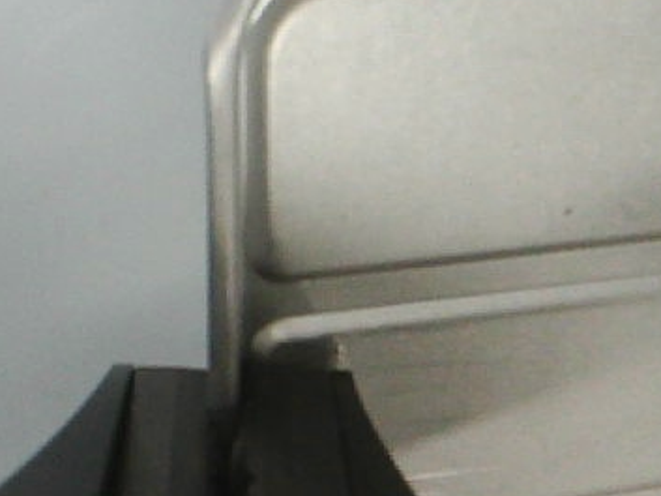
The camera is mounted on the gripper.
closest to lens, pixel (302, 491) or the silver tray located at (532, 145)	Pixel (302, 491).
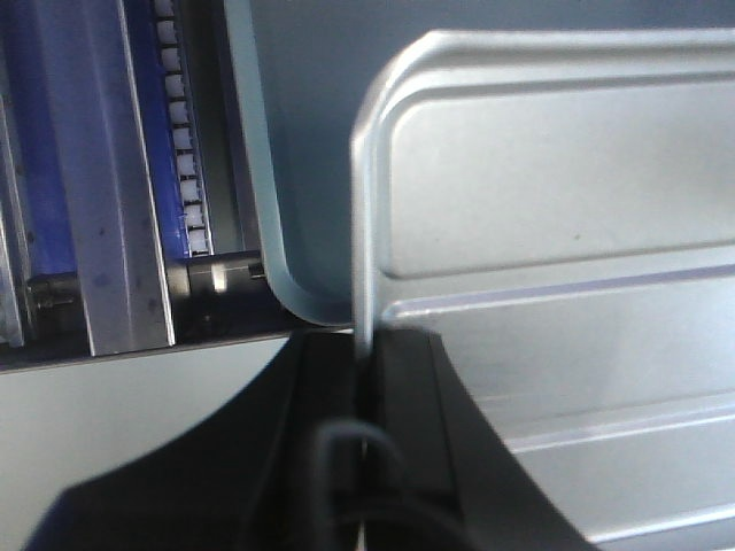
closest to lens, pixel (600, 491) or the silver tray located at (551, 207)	The silver tray located at (551, 207).
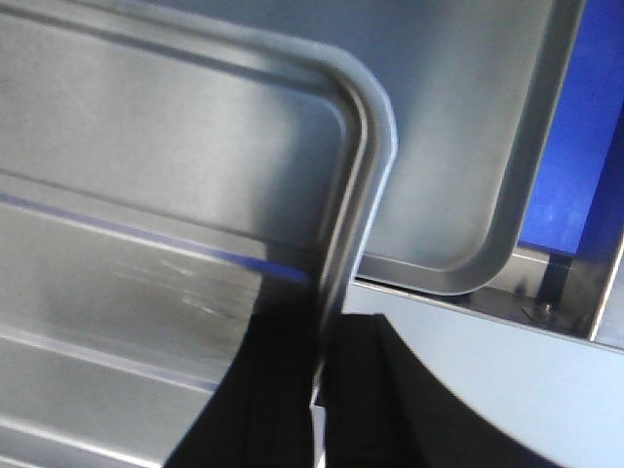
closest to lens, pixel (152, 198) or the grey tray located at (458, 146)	Pixel (152, 198).
